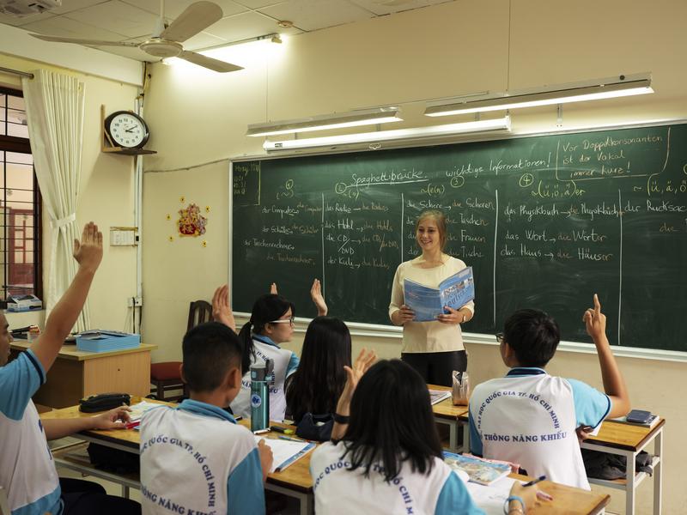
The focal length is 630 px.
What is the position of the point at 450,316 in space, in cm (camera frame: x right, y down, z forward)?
(65, 36, 384)

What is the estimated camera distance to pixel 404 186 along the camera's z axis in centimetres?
474

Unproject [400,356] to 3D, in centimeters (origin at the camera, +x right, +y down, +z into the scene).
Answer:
(43, 74, 468)

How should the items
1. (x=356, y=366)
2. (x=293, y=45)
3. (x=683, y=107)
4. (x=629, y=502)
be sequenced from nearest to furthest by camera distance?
(x=356, y=366) → (x=629, y=502) → (x=683, y=107) → (x=293, y=45)

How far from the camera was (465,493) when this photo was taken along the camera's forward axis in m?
1.50

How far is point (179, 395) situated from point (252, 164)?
2.24 m

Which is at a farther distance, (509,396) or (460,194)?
(460,194)

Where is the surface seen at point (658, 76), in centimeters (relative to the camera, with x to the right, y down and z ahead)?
(189, -108, 376)

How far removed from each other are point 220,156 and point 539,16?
9.94 feet

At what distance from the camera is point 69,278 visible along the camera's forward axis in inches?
221

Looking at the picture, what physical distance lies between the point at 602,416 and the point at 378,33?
11.5ft

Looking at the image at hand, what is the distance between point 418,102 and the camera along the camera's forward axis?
4.65 m

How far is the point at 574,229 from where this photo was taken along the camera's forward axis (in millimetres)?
4039

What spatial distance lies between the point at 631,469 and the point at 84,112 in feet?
17.6

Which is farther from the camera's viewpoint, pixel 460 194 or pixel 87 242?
pixel 460 194

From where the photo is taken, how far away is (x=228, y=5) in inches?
181

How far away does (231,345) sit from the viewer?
1.94 metres

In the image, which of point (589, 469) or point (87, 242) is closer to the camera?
point (87, 242)

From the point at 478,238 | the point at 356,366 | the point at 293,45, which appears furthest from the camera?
the point at 293,45

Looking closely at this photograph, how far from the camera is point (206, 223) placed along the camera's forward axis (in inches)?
233

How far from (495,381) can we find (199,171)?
4366mm

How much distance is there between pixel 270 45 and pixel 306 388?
3.76 meters

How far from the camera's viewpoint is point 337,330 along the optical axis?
2.54 meters
